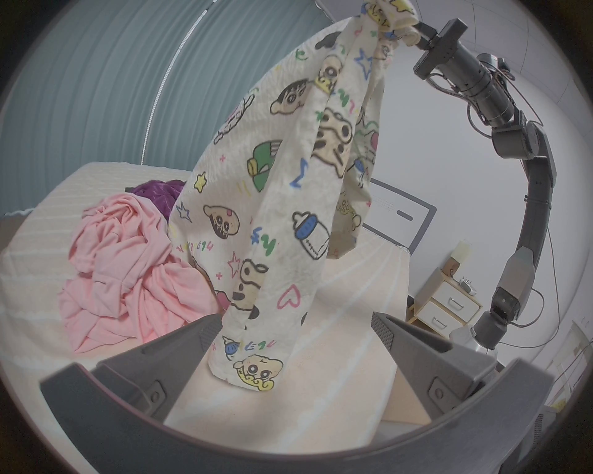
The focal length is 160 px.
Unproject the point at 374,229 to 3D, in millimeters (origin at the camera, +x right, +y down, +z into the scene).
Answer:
(740, -67, 1405)

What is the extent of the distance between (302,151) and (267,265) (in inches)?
2.90

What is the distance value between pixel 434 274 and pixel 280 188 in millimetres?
1541

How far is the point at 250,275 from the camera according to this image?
9.9 centimetres

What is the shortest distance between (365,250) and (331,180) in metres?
0.73

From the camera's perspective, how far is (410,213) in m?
1.20

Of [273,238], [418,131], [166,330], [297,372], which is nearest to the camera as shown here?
[273,238]

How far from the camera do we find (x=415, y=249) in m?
1.19

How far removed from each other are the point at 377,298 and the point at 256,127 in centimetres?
46.5

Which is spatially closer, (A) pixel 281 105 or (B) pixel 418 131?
(A) pixel 281 105

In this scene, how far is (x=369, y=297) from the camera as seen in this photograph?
0.39 metres

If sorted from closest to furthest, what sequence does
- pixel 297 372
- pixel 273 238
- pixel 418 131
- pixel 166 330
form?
1. pixel 273 238
2. pixel 166 330
3. pixel 297 372
4. pixel 418 131

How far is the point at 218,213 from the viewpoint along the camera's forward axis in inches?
6.41

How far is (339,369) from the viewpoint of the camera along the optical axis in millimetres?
185

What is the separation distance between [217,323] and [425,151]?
68.10 inches

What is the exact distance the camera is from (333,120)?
0.296 ft

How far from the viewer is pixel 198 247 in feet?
0.59

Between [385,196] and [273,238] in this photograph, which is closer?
[273,238]

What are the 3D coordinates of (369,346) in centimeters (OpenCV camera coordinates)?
(13.4, 19.9, 23.9)

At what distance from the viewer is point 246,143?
132 mm

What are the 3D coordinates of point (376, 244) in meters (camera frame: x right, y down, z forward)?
(0.539, 0.049, 0.992)

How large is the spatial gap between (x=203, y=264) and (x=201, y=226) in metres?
0.05

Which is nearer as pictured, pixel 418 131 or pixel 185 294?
pixel 185 294
